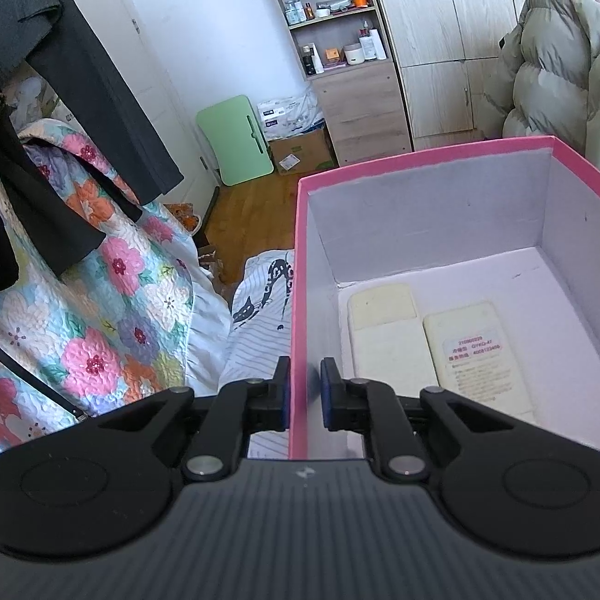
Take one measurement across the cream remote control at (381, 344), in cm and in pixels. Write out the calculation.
True span ≈ 5.1 cm
Edge pixels: (352, 351), (425, 335)
Apparent span = sqrt((425 - 352)^2 + (351 - 335)^2) = 75 px
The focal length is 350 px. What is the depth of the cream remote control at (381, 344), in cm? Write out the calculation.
Depth = focal length * true span / apparent span = 350 * 5.1 / 75 = 23.8 cm
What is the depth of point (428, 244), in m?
0.262
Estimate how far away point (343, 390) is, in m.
0.102
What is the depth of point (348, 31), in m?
1.513
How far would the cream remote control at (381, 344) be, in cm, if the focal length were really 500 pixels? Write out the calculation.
Depth = focal length * true span / apparent span = 500 * 5.1 / 75 = 34.0 cm
